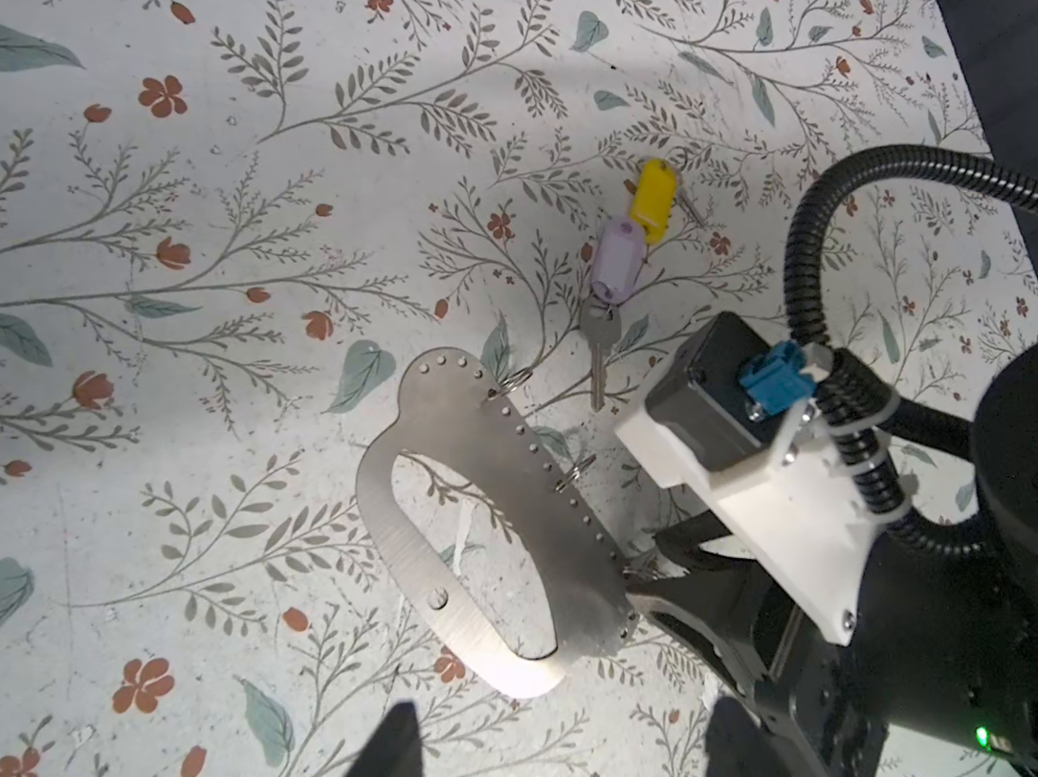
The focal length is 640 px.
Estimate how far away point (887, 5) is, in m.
0.520
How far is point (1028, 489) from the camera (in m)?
0.123
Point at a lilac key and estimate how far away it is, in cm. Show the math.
Pixel: (622, 238)
Edges: (605, 303), (630, 220)
Size in the image = √((630 − 605)² + (303 − 220)²) = 87 px
Real size ≈ 4.7 cm
Distance from the camera = focal length × real size / size in the image = 640 × 4.7 / 87 = 34.6 cm
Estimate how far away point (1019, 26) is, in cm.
57.4
